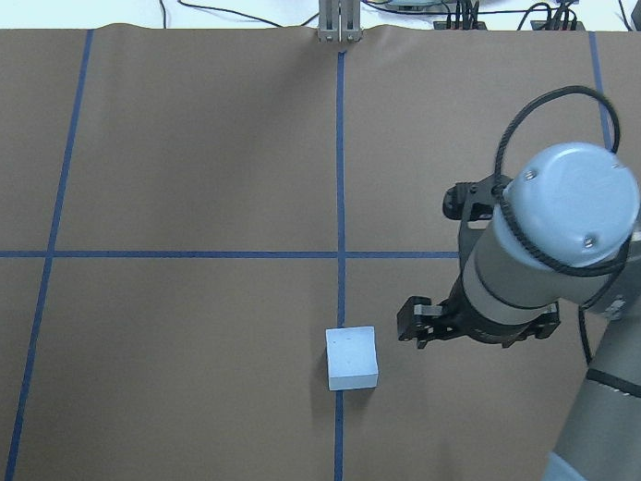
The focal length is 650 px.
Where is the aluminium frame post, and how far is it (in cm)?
(339, 20), 99.1 cm
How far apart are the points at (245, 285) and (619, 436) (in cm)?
59.0
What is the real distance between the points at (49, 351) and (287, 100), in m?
0.504
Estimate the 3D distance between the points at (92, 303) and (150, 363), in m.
0.118
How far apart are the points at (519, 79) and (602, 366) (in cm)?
73.9
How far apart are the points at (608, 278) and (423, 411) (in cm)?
44.8
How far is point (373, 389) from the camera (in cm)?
82.8
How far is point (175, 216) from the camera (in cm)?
92.2
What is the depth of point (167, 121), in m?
0.978
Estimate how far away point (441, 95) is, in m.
0.999
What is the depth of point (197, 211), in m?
0.927
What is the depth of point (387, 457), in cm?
80.2
